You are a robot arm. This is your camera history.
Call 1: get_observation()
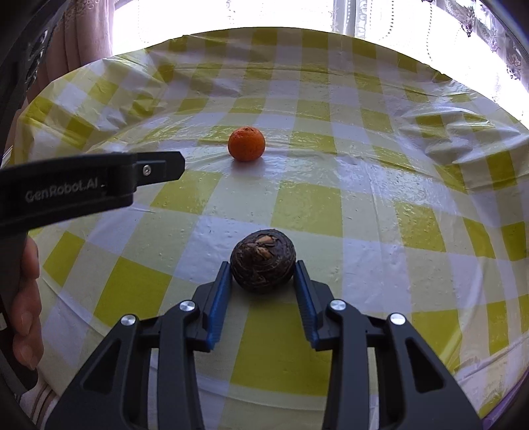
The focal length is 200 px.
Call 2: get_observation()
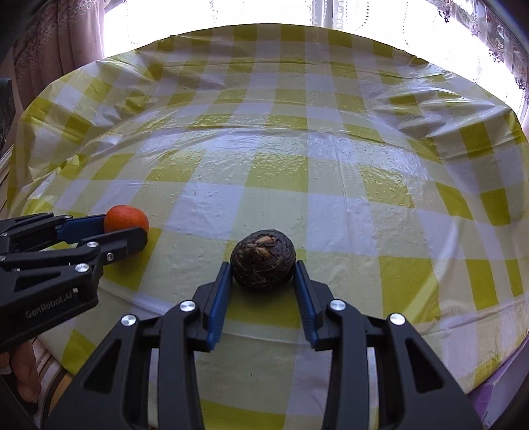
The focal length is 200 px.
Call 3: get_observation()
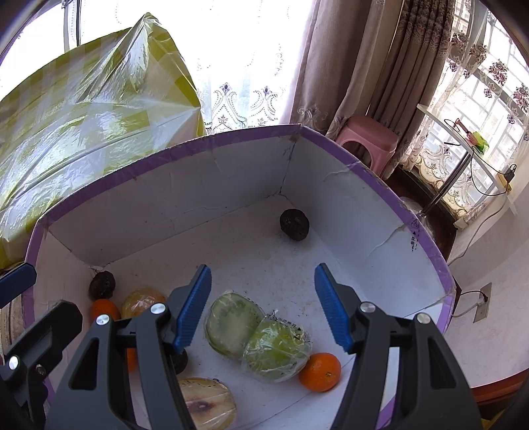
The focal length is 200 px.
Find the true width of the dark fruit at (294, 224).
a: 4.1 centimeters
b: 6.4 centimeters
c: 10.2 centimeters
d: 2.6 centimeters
a
